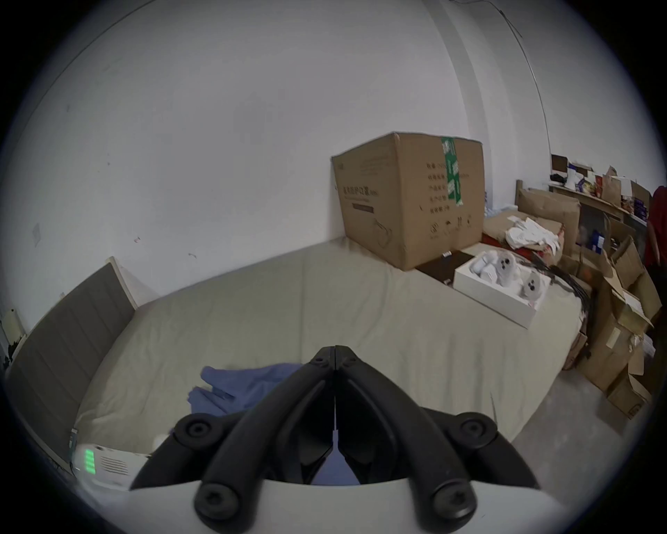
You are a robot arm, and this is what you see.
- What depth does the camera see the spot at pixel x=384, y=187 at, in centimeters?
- Estimated at 66.2 cm.
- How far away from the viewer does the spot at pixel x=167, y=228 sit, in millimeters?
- The camera is 834 mm from the spot at pixel x=167, y=228.
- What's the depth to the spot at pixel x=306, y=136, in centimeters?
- Around 93.5 cm.
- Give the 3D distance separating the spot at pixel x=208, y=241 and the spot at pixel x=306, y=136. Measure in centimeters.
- Close to 79.4 cm.
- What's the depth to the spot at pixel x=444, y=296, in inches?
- The depth is 20.6 in.
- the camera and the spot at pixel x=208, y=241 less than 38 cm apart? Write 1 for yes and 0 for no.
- 0
